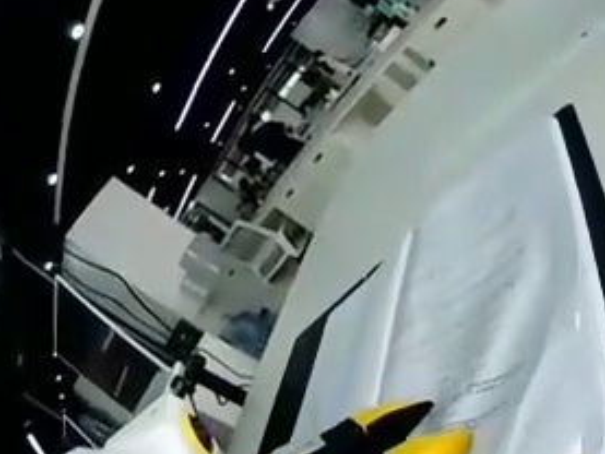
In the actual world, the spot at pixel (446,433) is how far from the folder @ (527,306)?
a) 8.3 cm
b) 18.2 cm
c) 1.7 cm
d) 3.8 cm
a)

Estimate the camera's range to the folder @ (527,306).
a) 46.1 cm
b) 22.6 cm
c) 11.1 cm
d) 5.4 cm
b)

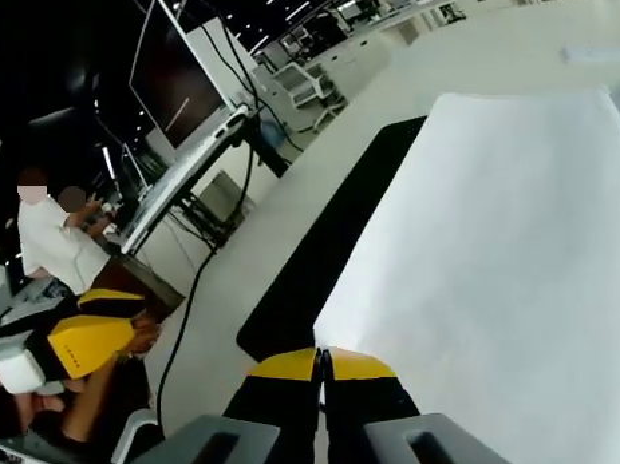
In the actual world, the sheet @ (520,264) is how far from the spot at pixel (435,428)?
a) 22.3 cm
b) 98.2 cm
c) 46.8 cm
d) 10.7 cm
d)

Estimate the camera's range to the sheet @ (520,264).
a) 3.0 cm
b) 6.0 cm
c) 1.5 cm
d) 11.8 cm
d)

